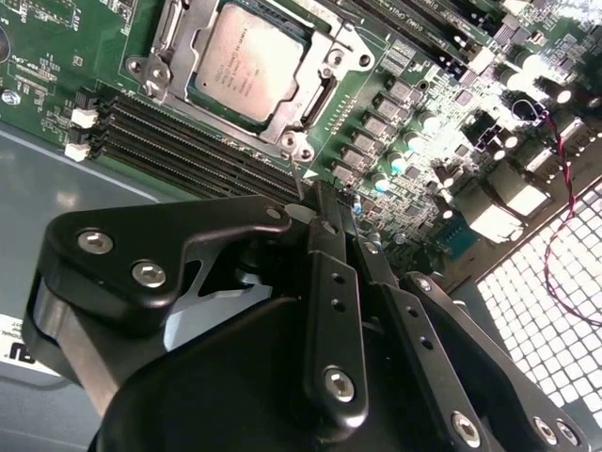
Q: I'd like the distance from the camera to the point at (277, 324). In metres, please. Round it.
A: The camera is separated from the point at (277, 324) by 0.08 m.
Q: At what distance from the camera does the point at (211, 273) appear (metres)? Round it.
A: The point at (211, 273) appears at a camera distance of 0.10 m.
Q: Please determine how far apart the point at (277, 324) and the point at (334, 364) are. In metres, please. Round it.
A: The distance of the point at (277, 324) from the point at (334, 364) is about 0.02 m.
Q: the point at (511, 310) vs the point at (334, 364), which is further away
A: Between the point at (334, 364) and the point at (511, 310), the one that lies farther from the camera is the point at (511, 310).
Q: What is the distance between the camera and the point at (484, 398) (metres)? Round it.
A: The z-distance from the camera to the point at (484, 398) is 0.09 m.
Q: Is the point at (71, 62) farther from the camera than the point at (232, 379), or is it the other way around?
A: Between the point at (71, 62) and the point at (232, 379), the object deeper in the scene is the point at (71, 62).
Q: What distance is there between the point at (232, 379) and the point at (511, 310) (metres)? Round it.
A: As the crow flies, the point at (232, 379) to the point at (511, 310) is 0.17 m.
